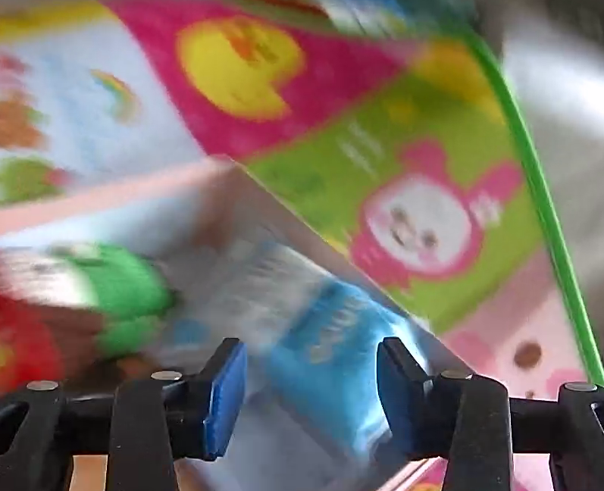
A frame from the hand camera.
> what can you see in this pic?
There's an open box holding a blue and white packet and some green, red, white and brown items, with a colorful cartoon mat around it and the gripper's fingers in front.
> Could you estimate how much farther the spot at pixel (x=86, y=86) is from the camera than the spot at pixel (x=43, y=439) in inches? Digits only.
12.6
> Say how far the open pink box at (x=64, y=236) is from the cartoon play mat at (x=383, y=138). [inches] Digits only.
10.0
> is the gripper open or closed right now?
The gripper is open.
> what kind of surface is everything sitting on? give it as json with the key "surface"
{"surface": "colorful mat with cartoon pictures"}
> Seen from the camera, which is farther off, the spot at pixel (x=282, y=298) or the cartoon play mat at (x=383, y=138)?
cartoon play mat at (x=383, y=138)
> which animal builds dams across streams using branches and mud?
Beavers build dams out of branches and mud.
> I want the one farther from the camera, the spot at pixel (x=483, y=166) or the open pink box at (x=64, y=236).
spot at pixel (x=483, y=166)
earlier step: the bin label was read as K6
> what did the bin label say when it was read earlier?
The bin label was read as K6.
